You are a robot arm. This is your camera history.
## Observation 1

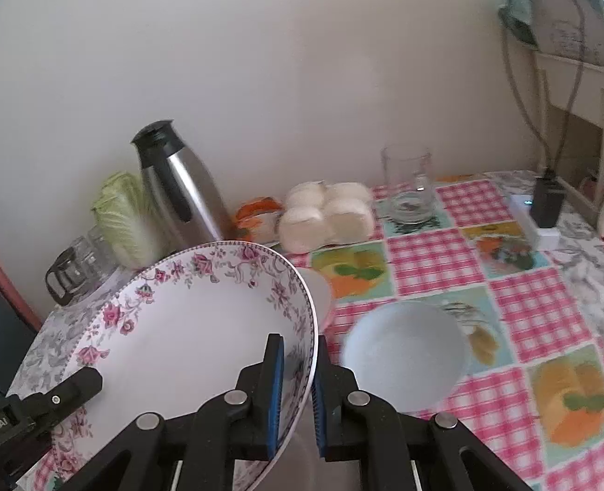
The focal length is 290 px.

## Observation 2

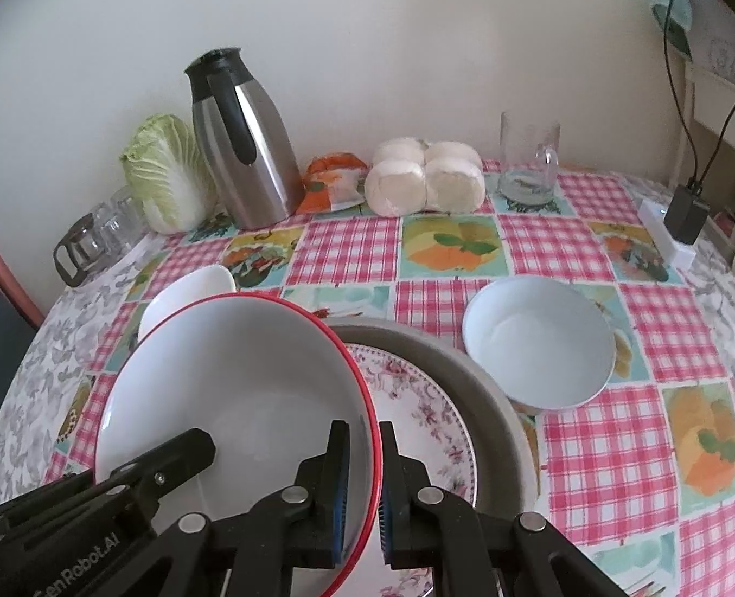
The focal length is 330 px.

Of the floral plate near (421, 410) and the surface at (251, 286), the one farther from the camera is the surface at (251, 286).
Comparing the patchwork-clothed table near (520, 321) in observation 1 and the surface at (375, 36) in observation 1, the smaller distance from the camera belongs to the patchwork-clothed table near (520, 321) in observation 1.
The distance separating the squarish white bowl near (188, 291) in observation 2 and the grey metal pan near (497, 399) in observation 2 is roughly 12.0 inches.
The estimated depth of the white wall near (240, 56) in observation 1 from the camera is 18.1 inches.
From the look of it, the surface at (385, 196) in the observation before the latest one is 21.1 inches from the camera.
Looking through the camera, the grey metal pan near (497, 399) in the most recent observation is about 6.6 inches away.
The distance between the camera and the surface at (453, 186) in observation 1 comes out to 19.5 inches.
